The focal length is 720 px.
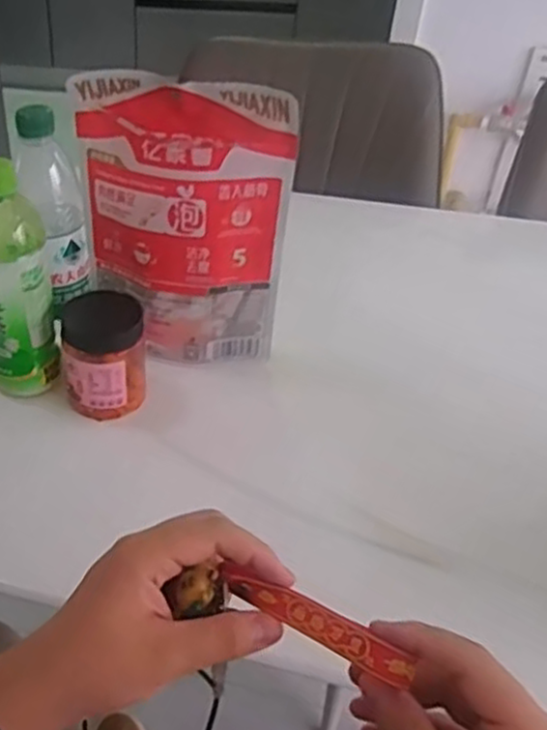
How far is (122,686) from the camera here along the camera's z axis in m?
0.324

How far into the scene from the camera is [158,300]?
2.150ft

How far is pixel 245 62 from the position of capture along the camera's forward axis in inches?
43.03

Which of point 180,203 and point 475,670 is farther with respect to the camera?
point 180,203

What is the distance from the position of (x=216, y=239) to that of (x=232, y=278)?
0.045 m

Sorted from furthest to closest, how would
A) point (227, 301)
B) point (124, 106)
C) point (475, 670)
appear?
point (227, 301)
point (124, 106)
point (475, 670)

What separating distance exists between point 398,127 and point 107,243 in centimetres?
57.8

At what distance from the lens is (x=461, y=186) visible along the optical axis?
2.038m

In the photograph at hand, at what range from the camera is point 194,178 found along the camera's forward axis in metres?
0.576

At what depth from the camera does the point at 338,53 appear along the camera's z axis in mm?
1069

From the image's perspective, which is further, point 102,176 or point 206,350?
point 206,350

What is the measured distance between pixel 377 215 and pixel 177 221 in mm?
547

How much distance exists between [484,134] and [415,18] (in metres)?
0.337

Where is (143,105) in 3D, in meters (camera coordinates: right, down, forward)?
(-0.108, -0.208, 0.574)

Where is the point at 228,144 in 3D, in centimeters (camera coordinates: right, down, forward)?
(-4.0, -17.5, 57.8)

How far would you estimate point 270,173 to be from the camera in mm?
586

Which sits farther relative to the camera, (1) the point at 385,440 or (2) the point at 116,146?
(1) the point at 385,440

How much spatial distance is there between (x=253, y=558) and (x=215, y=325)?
34.5cm

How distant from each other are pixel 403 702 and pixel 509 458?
348 mm

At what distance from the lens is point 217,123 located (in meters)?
0.565

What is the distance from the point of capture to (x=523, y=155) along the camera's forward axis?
1.073 m

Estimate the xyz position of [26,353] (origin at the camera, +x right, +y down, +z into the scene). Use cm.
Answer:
(-22.0, -1.1, 60.9)

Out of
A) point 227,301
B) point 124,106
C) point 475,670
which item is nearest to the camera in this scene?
point 475,670
